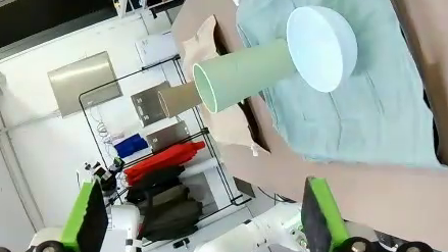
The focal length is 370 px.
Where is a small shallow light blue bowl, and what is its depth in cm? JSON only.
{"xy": [322, 47], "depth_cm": 42.5}
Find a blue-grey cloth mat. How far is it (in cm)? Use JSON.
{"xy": [357, 120], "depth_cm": 49.3}
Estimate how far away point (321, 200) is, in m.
0.115
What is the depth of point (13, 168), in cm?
398.2
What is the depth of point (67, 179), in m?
4.281
